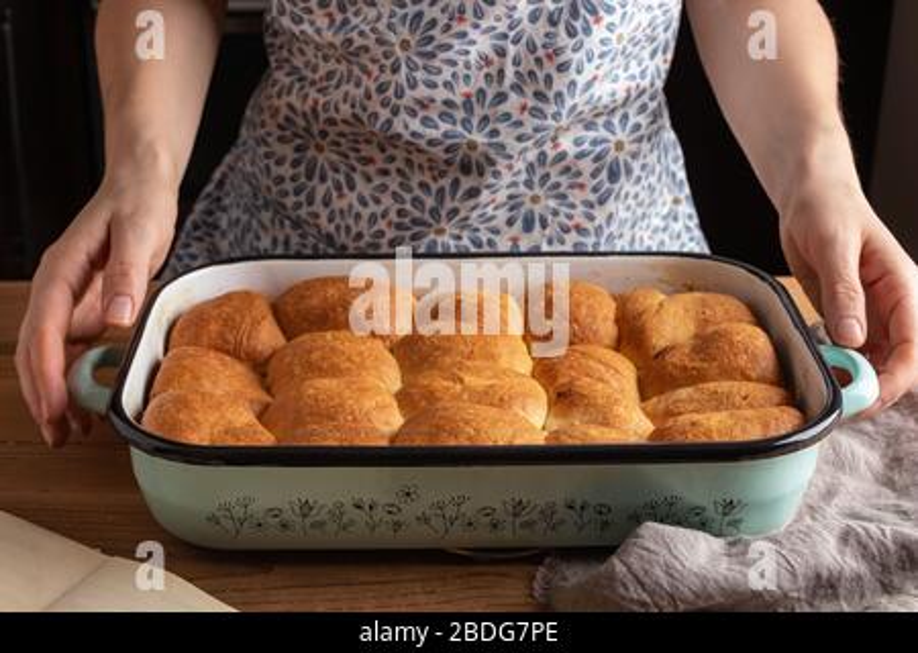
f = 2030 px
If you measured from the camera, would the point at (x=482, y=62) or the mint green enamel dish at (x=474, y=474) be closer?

the mint green enamel dish at (x=474, y=474)

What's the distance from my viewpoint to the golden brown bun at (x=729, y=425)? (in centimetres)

99.2 centimetres

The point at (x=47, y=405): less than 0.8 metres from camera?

no

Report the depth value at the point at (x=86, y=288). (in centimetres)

111.1 centimetres

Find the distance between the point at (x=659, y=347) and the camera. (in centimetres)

110.1 centimetres

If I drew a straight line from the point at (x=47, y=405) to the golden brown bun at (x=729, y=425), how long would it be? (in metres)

0.352 metres

